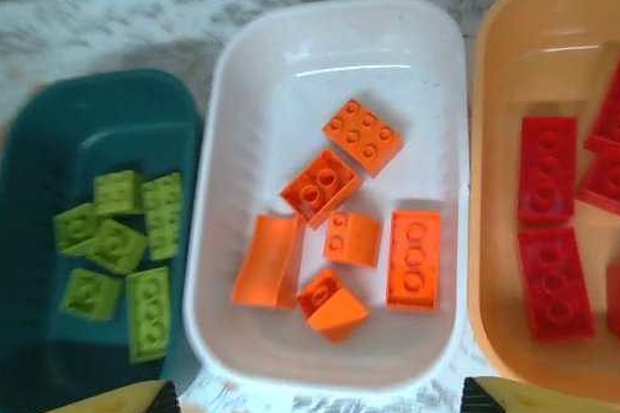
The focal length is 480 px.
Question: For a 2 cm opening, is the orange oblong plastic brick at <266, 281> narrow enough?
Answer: no

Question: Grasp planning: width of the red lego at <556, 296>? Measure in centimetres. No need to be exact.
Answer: 3

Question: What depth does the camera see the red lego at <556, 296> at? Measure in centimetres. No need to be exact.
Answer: 28

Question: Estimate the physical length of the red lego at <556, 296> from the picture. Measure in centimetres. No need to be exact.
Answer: 6

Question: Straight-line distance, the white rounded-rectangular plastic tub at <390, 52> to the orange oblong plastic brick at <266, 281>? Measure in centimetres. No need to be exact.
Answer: 18

